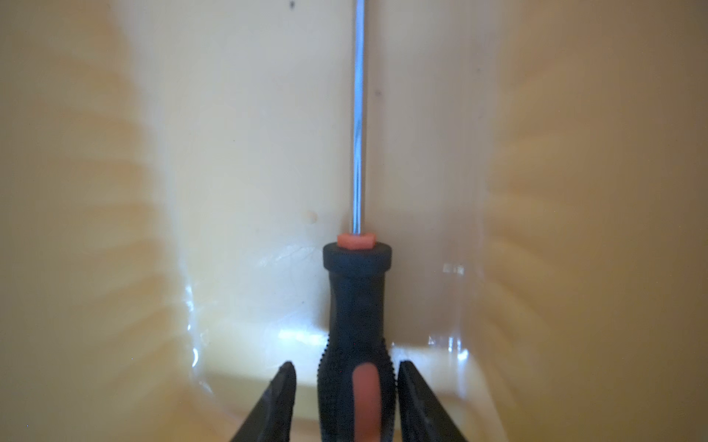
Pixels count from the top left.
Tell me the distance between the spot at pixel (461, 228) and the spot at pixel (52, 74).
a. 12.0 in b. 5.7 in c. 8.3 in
b
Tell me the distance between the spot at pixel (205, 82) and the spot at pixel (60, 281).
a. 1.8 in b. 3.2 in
b
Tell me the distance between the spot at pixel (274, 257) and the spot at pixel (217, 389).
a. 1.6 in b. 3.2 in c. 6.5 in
b
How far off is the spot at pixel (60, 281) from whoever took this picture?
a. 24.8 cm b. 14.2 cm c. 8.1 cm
c
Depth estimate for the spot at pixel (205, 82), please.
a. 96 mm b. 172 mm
a
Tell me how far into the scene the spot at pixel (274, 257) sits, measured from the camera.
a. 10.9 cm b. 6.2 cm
a
